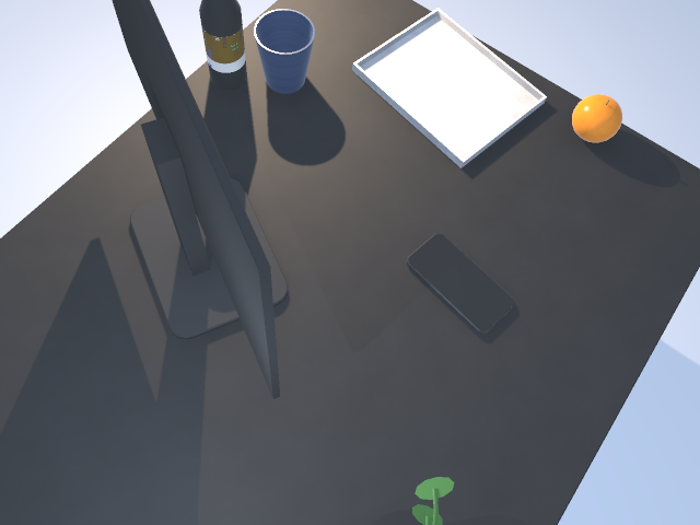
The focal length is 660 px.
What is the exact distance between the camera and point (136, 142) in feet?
3.332

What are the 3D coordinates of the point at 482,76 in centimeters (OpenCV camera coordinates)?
(22.5, -31.6, 112.3)

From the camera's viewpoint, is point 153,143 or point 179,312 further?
point 179,312

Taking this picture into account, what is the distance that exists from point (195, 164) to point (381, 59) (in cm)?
63.7

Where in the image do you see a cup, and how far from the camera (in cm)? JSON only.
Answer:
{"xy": [284, 38], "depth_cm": 106.1}

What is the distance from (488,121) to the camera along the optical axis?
3.545 ft

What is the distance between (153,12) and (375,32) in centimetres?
70.5

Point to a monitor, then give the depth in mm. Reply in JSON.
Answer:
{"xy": [162, 253], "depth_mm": 927}

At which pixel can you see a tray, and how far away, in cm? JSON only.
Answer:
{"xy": [448, 85], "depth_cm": 110.8}

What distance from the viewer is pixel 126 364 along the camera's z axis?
86.5 cm

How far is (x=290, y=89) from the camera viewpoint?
1.067 meters

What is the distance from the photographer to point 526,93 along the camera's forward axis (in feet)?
3.652

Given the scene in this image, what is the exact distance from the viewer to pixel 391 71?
3.647ft

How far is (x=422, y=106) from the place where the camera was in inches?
42.69

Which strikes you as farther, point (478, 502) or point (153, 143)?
point (478, 502)

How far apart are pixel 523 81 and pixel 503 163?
6.47 inches

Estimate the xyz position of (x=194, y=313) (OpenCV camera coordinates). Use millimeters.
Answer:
(-210, 68, 892)

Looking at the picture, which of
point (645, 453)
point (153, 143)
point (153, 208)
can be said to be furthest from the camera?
point (645, 453)

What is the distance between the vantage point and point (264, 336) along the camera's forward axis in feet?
1.799

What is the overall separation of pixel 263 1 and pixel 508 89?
4.490 feet
